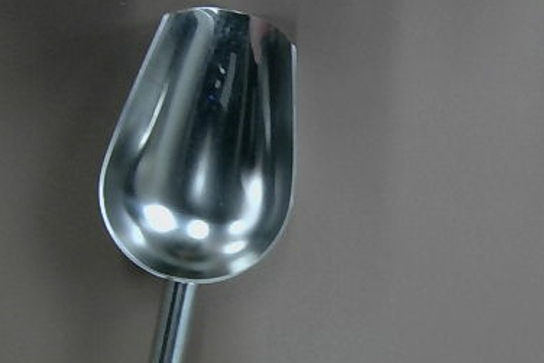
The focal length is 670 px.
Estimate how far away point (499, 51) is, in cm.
38.9
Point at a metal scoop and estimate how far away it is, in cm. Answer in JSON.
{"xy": [200, 156], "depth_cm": 35.1}
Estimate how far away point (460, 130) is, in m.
0.40
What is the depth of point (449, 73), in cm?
38.8
